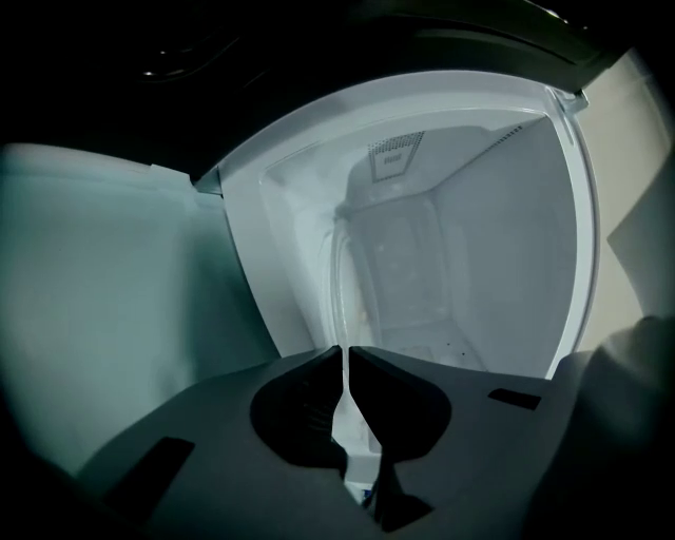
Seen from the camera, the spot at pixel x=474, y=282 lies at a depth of 8.2 inches.
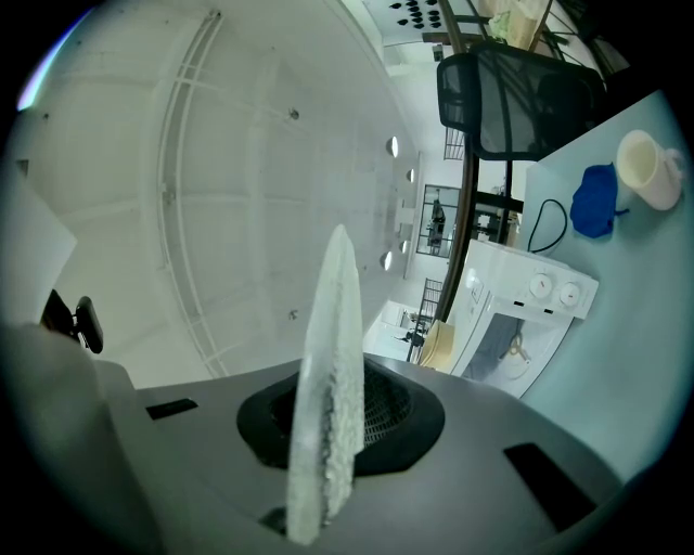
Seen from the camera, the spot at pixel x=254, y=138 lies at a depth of 72.6 inches.
